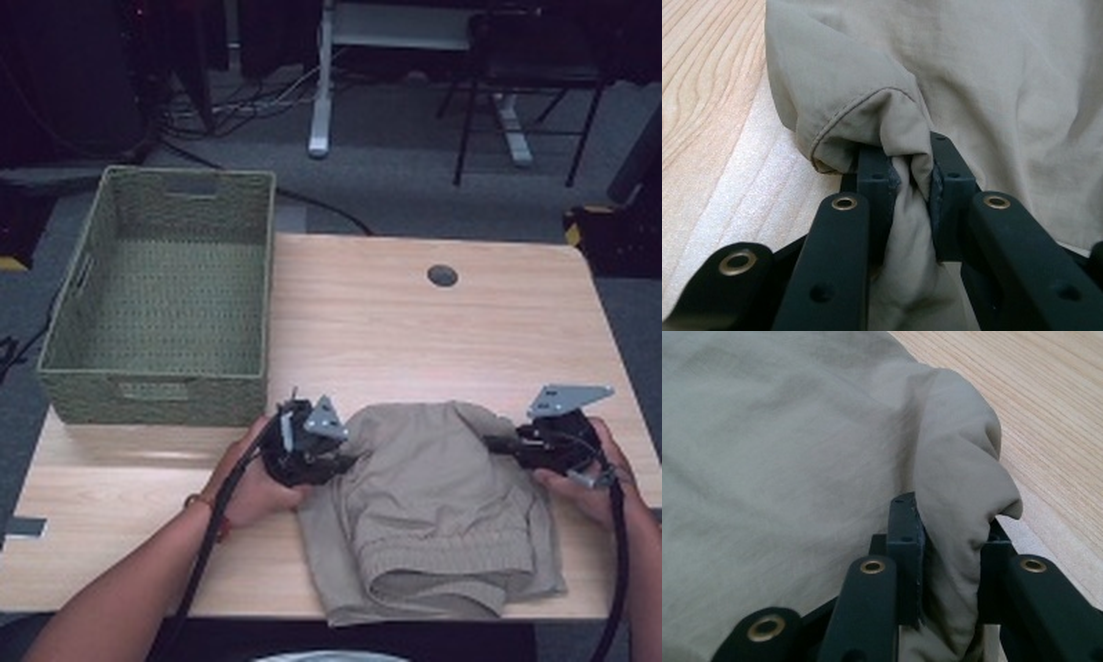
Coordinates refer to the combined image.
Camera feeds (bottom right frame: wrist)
Measured from the camera, the shorts at column 757, row 469 is 12.4 cm away.
Looking at the surface at column 1025, row 637 and the surface at column 757, row 508, the one further back is the surface at column 757, row 508.
Depth-wise, of the surface at column 989, row 617 and the surface at column 1050, row 382, the nearer is the surface at column 989, row 617.
Out of the surface at column 1005, row 352 and the surface at column 823, row 591, the one further from the camera is the surface at column 1005, row 352.
The surface at column 1030, row 357 appears at a camera distance of 16.0 cm.
The surface at column 1005, row 352 and the shorts at column 757, row 469 are 14.4 cm apart.
The surface at column 1025, row 637 lies at a distance from the surface at column 1030, row 357 of about 15.6 cm.
